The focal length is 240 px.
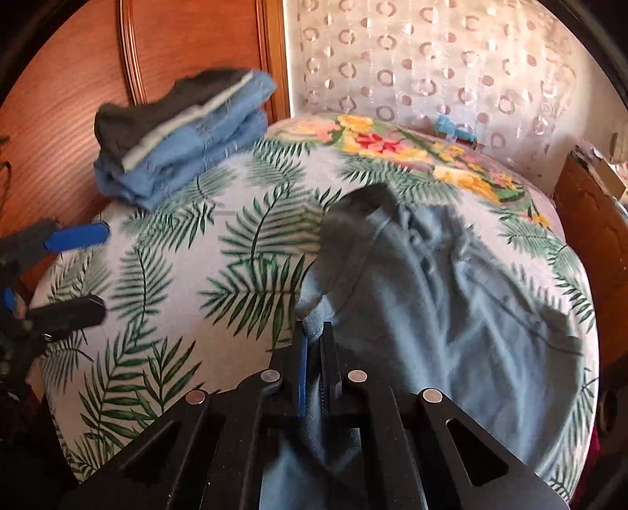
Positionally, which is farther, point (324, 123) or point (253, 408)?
point (324, 123)

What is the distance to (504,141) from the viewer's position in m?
1.223

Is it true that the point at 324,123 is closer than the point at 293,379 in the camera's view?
No

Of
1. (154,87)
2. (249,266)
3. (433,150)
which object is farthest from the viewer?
(433,150)

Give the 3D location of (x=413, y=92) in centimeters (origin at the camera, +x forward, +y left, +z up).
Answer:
(138.7, -77.8, 134.0)

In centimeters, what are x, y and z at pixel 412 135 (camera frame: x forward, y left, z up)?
(106.1, -52.4, 69.6)

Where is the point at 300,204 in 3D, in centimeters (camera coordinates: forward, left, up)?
(25.0, 1.0, 6.8)

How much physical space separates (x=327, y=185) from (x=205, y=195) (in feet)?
0.481

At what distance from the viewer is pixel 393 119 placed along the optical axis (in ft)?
5.344

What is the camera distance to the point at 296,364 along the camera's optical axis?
87mm

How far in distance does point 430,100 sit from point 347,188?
1823mm

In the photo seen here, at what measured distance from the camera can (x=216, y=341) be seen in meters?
0.159

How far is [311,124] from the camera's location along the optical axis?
1.055 m

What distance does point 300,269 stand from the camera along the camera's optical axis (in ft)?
0.640

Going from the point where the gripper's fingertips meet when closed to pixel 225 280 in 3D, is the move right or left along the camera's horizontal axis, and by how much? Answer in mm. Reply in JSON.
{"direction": "left", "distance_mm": 69}

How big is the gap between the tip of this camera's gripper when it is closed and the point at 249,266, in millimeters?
97

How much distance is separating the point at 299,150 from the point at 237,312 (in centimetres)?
27.1

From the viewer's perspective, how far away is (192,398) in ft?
0.216

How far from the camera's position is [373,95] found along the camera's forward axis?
1562 millimetres

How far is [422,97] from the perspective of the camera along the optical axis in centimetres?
138.2

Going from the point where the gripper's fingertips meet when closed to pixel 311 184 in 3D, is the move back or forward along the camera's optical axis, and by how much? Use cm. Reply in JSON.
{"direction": "forward", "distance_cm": 14.7}

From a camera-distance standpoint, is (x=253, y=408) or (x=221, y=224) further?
(x=221, y=224)

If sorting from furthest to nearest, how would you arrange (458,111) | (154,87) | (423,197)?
(458,111) → (154,87) → (423,197)

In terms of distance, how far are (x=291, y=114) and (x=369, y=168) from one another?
7.290ft

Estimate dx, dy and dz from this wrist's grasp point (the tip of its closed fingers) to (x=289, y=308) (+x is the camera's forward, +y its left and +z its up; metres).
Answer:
(0.045, 0.016, 0.010)

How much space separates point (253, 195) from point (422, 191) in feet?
0.658

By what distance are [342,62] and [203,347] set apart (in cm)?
217.7
